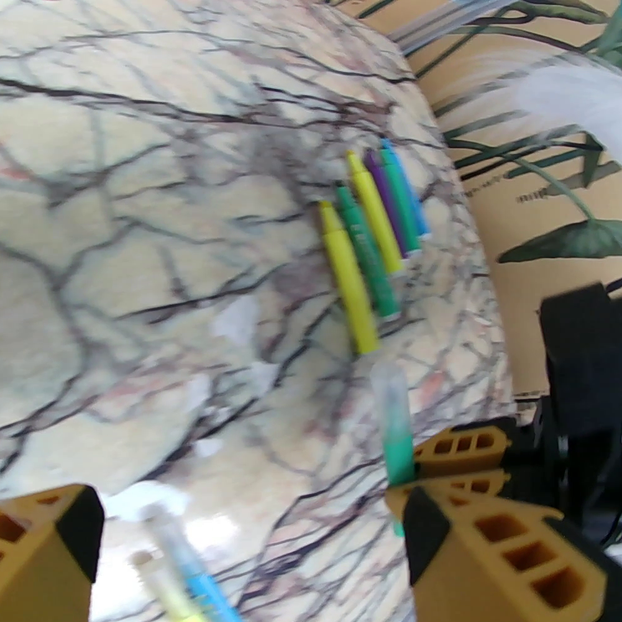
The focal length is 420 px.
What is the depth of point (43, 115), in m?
0.182
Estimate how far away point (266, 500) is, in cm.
22.7
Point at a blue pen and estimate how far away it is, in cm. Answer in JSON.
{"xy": [419, 217], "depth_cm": 39.9}
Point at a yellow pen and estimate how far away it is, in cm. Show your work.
Position in the image: (337, 242)
Edge pixels: (325, 201), (370, 351)
Size in the image = √((370 − 325)² + (351 − 201)²) = 157 px
Actual size ≈ 11.7 cm
Distance from the camera = focal length × actual size ÷ size in the image = 420 × 11.7 ÷ 157 = 31.3 cm
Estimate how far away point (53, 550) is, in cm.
6.3
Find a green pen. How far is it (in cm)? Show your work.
Position in the image: (367, 253)
Edge pixels: (339, 180), (392, 319)
Size in the image = √((392 − 339)² + (319 − 180)²) = 149 px
Actual size ≈ 12.2 cm
Distance from the camera = focal length × actual size ÷ size in the image = 420 × 12.2 ÷ 149 = 34.4 cm
